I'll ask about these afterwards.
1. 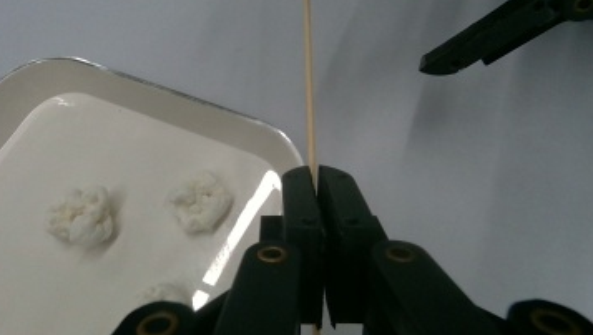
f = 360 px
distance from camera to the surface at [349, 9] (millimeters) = 200
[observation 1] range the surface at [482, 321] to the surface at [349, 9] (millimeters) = 182
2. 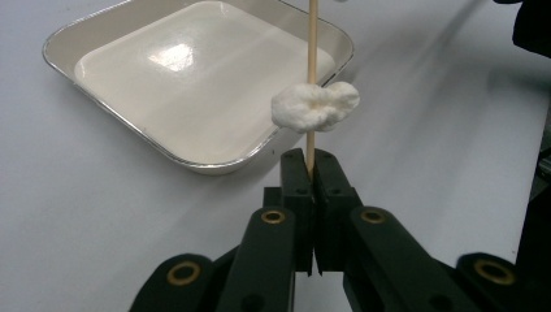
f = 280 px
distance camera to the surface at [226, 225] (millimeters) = 129
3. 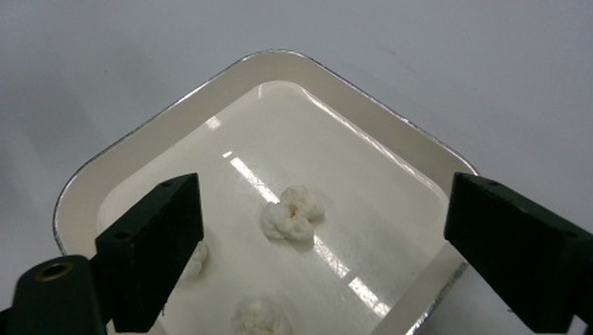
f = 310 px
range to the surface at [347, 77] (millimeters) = 187
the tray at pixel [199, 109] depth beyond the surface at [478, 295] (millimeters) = 49
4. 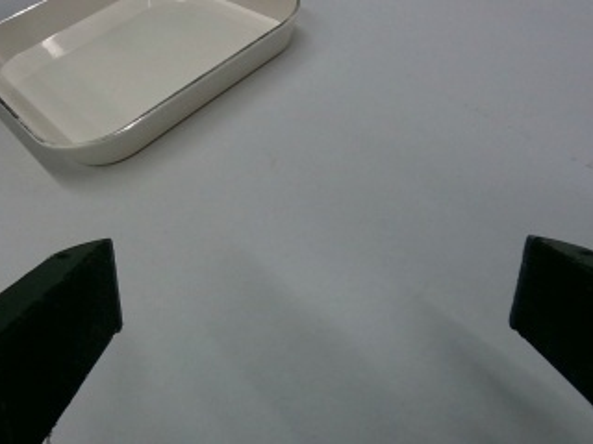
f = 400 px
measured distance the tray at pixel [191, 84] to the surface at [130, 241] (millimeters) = 72
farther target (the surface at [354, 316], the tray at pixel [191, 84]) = tray at pixel [191, 84]
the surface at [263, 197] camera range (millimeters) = 156
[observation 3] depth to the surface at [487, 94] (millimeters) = 171
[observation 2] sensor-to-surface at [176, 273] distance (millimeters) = 58
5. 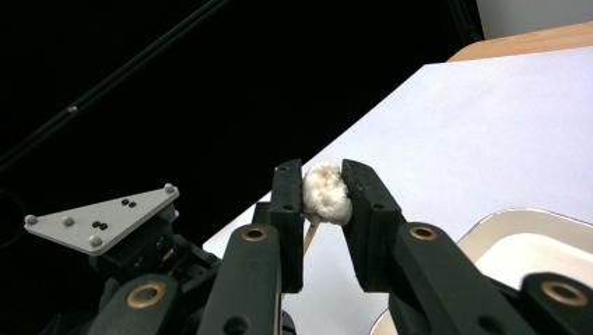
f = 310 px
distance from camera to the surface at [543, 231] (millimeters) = 193
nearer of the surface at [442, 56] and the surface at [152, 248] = surface at [152, 248]
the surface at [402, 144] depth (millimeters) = 391
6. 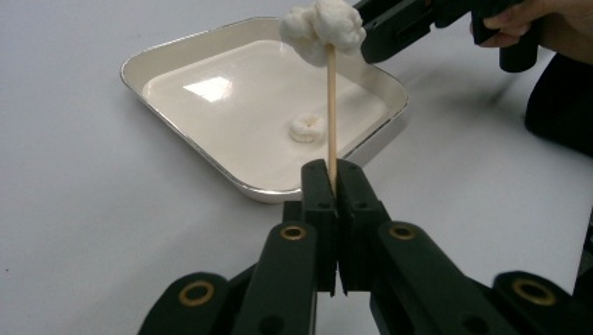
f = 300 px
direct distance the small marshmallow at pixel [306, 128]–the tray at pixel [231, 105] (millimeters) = 57
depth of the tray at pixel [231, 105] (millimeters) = 204
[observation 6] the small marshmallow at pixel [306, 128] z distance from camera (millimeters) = 183
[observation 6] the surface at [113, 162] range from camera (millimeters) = 162
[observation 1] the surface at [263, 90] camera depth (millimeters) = 178
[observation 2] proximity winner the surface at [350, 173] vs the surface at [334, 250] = surface at [334, 250]
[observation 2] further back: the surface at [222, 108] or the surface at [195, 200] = surface at [222, 108]
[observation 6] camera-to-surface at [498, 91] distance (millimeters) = 272
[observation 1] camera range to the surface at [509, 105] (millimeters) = 174
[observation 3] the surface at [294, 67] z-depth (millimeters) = 177
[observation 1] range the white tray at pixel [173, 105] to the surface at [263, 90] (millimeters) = 44
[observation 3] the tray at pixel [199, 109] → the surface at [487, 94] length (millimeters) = 163
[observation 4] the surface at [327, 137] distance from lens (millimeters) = 172
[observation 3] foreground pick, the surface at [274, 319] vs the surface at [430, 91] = surface at [274, 319]
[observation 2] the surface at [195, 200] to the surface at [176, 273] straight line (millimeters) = 79
